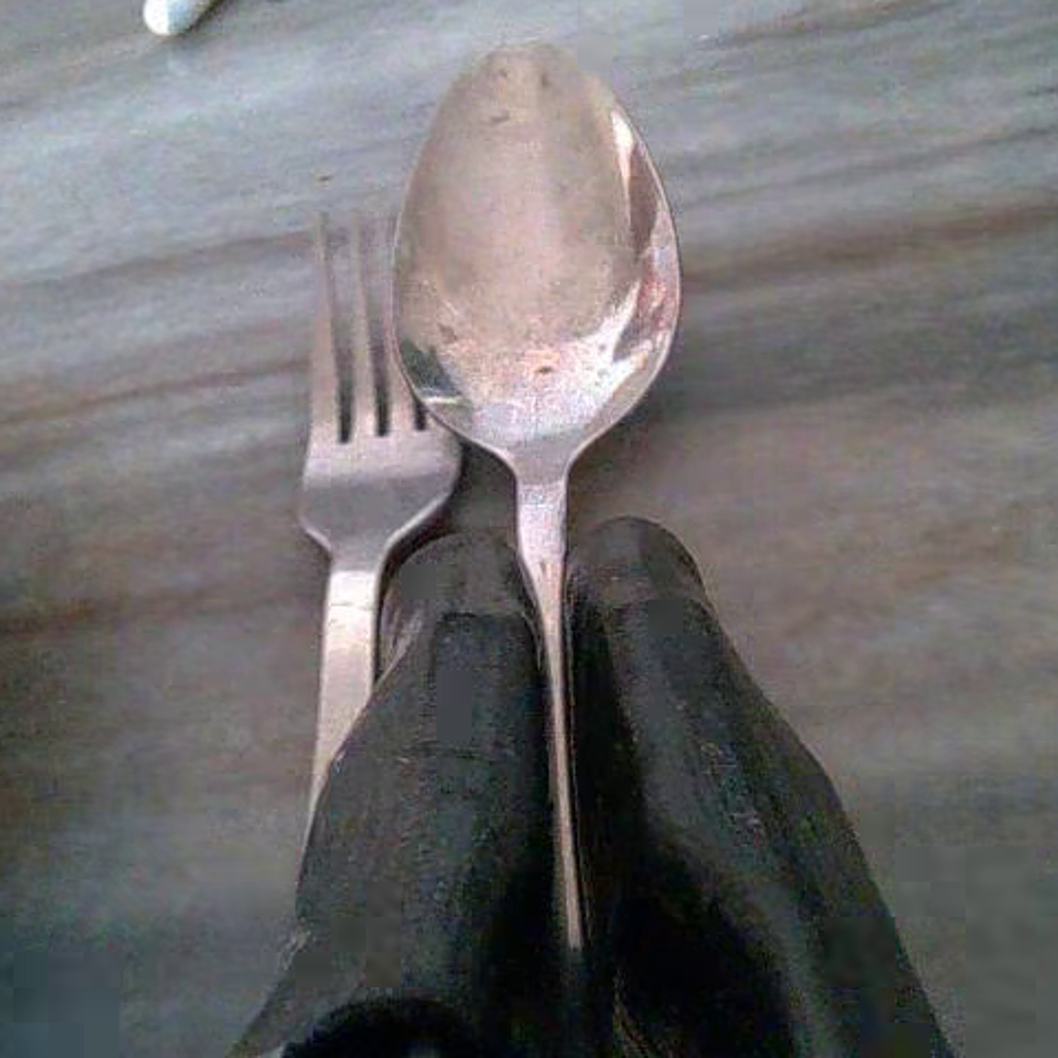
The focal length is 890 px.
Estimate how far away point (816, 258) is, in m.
0.12
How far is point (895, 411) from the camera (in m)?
0.11
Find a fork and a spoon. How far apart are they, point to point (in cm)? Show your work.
Fork: pixel (380, 463), depth ≈ 11.8 cm
Spoon: pixel (538, 281), depth ≈ 12.4 cm
Offset across the image ≈ 3.4 cm
Depth offset = 12.4 - 11.8 = 0.6 cm
Straight-line distance = sqrt(offset across the image^2 + depth offset^2) = sqrt(3.4^2 + 0.6^2) = 3.5 cm
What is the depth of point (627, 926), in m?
0.07
